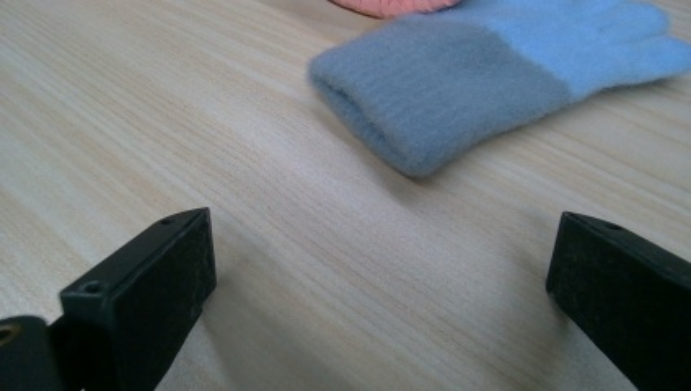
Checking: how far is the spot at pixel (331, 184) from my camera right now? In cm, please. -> 11.3
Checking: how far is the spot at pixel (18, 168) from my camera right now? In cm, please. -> 11.6
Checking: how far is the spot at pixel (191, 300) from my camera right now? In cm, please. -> 7.3
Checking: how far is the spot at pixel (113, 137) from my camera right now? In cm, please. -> 12.1
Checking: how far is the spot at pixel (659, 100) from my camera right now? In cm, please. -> 13.0
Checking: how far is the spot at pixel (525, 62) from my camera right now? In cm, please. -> 12.1
